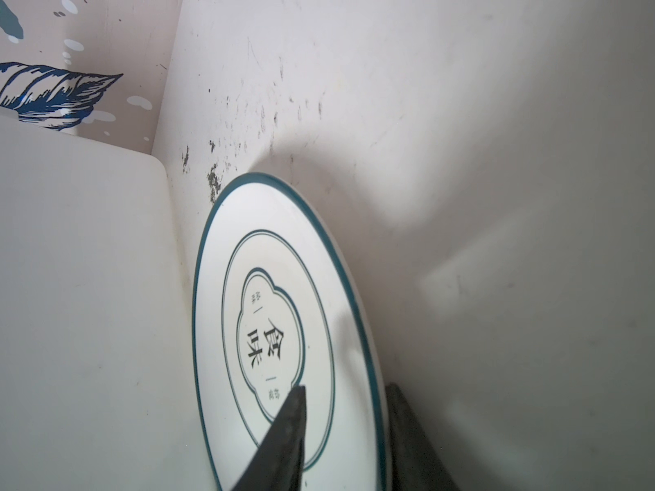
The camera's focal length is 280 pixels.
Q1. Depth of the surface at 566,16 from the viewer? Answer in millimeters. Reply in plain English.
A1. The estimated depth of the surface at 566,16 from the camera is 58 millimeters.

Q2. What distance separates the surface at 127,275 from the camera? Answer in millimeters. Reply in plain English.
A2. From the viewpoint of this photo, the surface at 127,275 is 256 millimeters away.

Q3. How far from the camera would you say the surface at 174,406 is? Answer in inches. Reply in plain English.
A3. From the viewpoint of this photo, the surface at 174,406 is 9.0 inches away.

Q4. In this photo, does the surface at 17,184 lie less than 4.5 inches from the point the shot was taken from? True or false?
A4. false

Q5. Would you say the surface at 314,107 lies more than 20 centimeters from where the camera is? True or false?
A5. false

